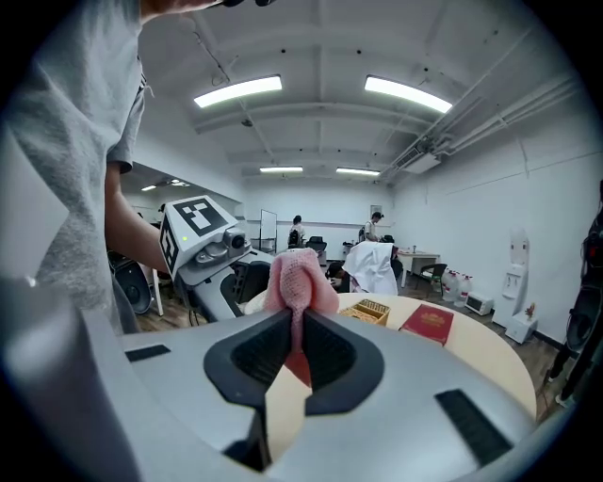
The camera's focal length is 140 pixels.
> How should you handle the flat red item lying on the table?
Grip it gently by its edges and keep it level so that it doesn't bend or slip.
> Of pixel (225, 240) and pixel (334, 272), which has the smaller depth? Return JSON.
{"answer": "pixel (225, 240)"}
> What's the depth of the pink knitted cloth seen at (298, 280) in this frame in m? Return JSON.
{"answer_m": 0.11}
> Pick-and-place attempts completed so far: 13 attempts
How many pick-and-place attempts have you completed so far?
I have completed 13 attempts so far.
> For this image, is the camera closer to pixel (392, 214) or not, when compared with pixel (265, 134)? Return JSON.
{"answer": false}
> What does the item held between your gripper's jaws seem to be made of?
It seems to be made of a soft, textured fabric.
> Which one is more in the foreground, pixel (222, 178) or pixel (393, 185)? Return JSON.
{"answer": "pixel (222, 178)"}
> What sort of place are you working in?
A white-walled indoor workspace
